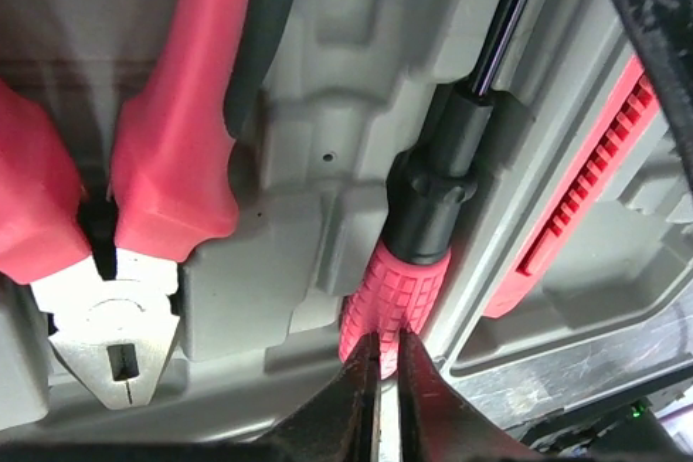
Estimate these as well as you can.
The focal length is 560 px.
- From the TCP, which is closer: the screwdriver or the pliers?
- the screwdriver
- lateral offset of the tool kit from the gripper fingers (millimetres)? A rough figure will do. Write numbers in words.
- thirty-four millimetres to the left
